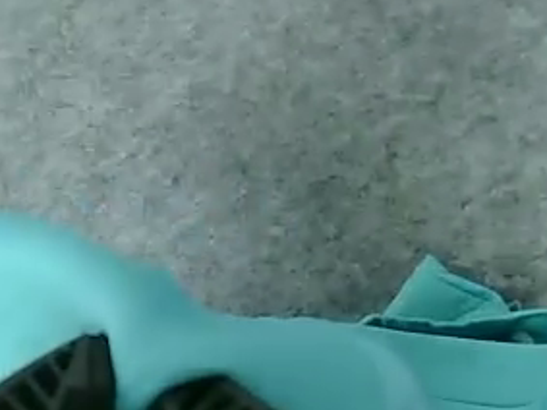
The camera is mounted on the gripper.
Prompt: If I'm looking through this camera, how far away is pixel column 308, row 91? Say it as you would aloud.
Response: Three hundred twenty-one millimetres

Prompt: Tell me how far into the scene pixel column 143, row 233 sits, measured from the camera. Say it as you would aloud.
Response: Three hundred fifteen millimetres

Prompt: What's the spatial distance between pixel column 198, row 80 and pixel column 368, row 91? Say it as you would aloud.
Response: Sixty-one millimetres

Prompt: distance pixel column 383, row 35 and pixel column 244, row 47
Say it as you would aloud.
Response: Forty-nine millimetres

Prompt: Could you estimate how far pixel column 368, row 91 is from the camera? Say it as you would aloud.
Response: Three hundred twenty millimetres

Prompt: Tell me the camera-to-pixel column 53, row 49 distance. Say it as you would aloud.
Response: Three hundred twenty-eight millimetres

